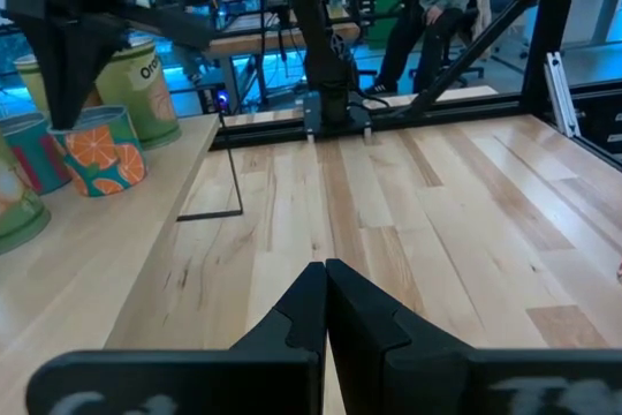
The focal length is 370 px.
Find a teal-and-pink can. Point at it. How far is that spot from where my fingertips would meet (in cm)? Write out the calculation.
Where the fingertips would meet: at (323, 277), depth ≈ 11.0 cm
Teal-and-pink can: at (24, 127), depth ≈ 31.0 cm
Forward = object depth − fingertip depth = 31.0 − 11.0 = 20.0 cm
Right of the fingertips ≈ -23.1 cm
Down from the fingertips ≈ -9.0 cm
Distance = √(forward² + right² + down²) = √(20.0² + (-23.1)² + (-9.0)²) = 31.9 cm
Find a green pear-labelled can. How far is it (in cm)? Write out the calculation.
Position in the image: (131, 84)
Edge pixels: (106, 103), (166, 86)
Apparent size = √((166 − 106)² + (103 − 86)²) = 62 px
Real size ≈ 6.0 cm
Depth = focal length × real size ÷ apparent size = 370 × 6.0 ÷ 62 = 35.8 cm
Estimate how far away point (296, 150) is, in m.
0.692
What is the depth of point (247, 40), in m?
1.941
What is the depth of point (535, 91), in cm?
67.1
